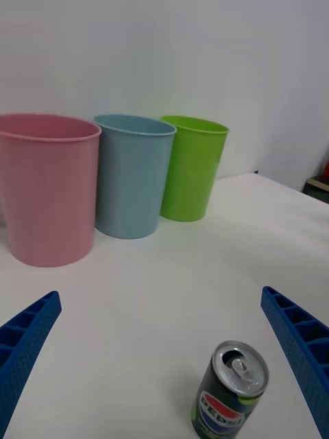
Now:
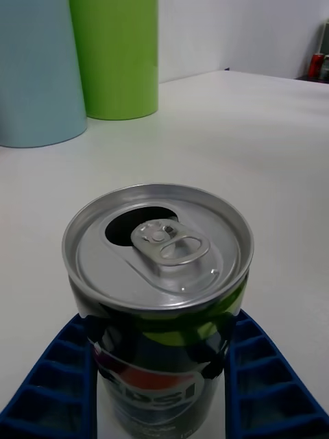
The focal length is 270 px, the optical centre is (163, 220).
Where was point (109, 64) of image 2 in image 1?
[183, 188]
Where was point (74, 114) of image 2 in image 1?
[155, 219]
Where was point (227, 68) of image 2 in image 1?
[257, 171]
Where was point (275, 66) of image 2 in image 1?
[296, 168]
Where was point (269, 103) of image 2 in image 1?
[287, 221]
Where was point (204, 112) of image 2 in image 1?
[239, 223]
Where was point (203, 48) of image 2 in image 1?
[241, 158]
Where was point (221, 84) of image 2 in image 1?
[252, 192]
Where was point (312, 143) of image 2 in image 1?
[313, 271]
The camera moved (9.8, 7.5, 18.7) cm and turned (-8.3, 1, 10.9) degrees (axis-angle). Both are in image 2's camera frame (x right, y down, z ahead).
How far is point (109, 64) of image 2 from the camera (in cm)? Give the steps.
Same point in image 1: (183, 188)
Lens distortion: small
Without the rotation = (183, 188) rotated by (8.3, -1, -10.9) degrees = (168, 145)
Parallax in y = 145 - 64 = 81 px
Pixels from centre = 145 - 220 = -75 px
Depth = (focal length * move down - pixels from centre * move ahead) / parallax = (270 * 7.5 - (-75) * 18.7) / 81 = (2025 - (-1402.5)) / 81 = 3427.5 / 81 = 42.3 cm
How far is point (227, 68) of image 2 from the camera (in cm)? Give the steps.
Same point in image 1: (257, 171)
Lens distortion: small
Without the rotation = (257, 171) rotated by (8.3, -1, -10.9) degrees = (241, 112)
Parallax in y = 112 - 68 = 44 px
Pixels from centre = 112 - 220 = -108 px
Depth = (focal length * move down - pixels from centre * move ahead) / parallax = (270 * 7.5 - (-108) * 18.7) / 44 = (2025 - (-2019.6)) / 44 = 4044.6 / 44 = 91.9 cm
